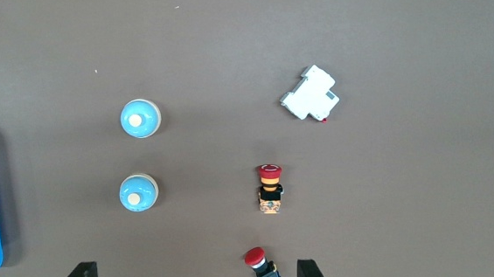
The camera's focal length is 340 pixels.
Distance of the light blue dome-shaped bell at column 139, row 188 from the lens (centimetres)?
54.9

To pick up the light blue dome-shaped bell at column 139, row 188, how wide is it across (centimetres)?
6.0

